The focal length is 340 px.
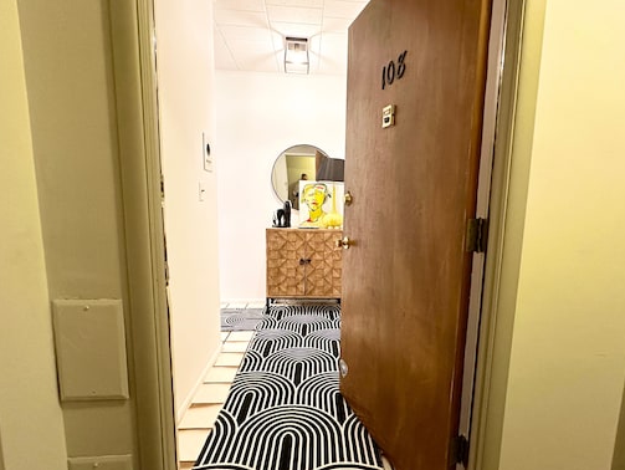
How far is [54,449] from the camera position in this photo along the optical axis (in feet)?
2.89

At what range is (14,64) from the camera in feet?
2.62

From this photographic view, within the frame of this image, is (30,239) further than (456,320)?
No

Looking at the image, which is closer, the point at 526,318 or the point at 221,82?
the point at 526,318

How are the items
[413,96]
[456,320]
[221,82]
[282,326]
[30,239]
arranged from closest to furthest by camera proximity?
[30,239]
[456,320]
[413,96]
[282,326]
[221,82]

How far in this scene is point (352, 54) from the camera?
1.72 m

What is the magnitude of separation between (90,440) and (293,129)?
332 cm

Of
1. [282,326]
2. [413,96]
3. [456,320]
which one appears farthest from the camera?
[282,326]

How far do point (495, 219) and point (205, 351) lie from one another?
79.2 inches

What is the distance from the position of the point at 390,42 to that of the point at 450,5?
0.35 m

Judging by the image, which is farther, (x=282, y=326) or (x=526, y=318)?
(x=282, y=326)

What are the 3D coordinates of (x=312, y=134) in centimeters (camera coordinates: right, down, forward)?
(2, -109, 375)

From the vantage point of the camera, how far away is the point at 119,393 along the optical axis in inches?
35.9

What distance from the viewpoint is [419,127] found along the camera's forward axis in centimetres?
121

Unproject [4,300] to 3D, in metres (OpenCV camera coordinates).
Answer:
(-0.64, 0.14, 0.74)

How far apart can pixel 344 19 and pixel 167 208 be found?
1998 mm

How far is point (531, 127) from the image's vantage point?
846 millimetres

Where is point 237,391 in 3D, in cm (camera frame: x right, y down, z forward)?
(-44, 95, 202)

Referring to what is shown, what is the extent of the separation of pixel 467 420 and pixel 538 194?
2.48ft

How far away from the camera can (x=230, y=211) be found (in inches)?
151

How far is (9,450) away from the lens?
0.73 metres

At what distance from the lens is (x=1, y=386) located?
0.72m

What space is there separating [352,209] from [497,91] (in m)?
0.91
